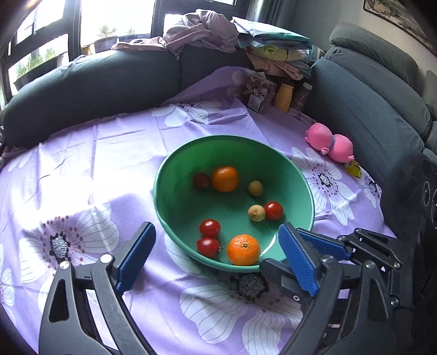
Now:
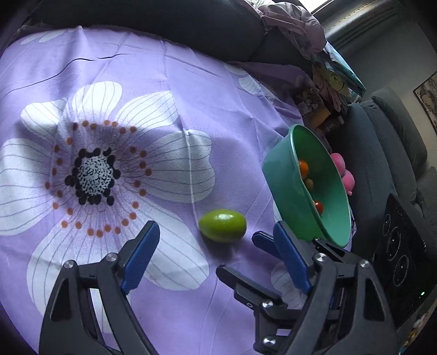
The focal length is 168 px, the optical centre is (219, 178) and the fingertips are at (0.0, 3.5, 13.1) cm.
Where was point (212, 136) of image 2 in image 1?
[111, 200]
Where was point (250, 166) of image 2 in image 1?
[142, 211]
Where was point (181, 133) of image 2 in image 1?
[89, 208]
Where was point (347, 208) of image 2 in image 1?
[308, 193]
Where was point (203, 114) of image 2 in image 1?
[116, 179]
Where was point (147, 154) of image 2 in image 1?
[77, 229]
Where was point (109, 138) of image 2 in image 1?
[59, 226]
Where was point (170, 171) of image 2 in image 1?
[90, 235]
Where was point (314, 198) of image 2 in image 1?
[268, 201]
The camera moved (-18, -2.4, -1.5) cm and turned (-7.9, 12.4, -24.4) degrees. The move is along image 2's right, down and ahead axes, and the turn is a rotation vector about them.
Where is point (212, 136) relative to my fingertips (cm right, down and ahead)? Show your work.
In image 1: (111, 200)
Lens distortion: too large to triangulate
Estimated depth ≈ 17.9 cm
Right of the camera = (x − centre x) × depth / focal length = (212 − 219) × 17.9 / 168 = -0.7 cm
Down from the camera = (y − centre y) × depth / focal length = (136 − 178) × 17.9 / 168 = -4.5 cm
Offset = (right, down, depth) − fingertips = (-0.7, -4.5, 17.9) − (0.0, 3.5, 13.1) = (-0.7, -8.0, 4.8) cm
Between the fingers? no
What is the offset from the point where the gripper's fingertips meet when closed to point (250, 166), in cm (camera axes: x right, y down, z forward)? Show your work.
In image 1: (142, 211)
Lens distortion: small
Corrected for the turn = (142, 211) rotated by (7.9, -12.4, 24.4) degrees = (91, 143)
Parallax in x = 91 − 250 = -159 px
Pixels from centre = 91 − 219 = -128 px
Depth = (focal length × move right − pixels from centre × move ahead) / parallax = (168 × (-18) − (-128) × (-1.5)) / (-159) = (-3024 − 192) / (-159) = -3216 / (-159) = 20.2 cm
Right of the camera = (x − centre x) × depth / focal length = (250 − 219) × 20.2 / 168 = 3.7 cm
Down from the camera = (y − centre y) × depth / focal length = (166 − 178) × 20.2 / 168 = -1.4 cm
Offset = (right, down, depth) − fingertips = (3.7, -1.4, 20.2) − (0.0, 3.5, 13.1) = (3.7, -4.9, 7.1) cm
Between the fingers? no
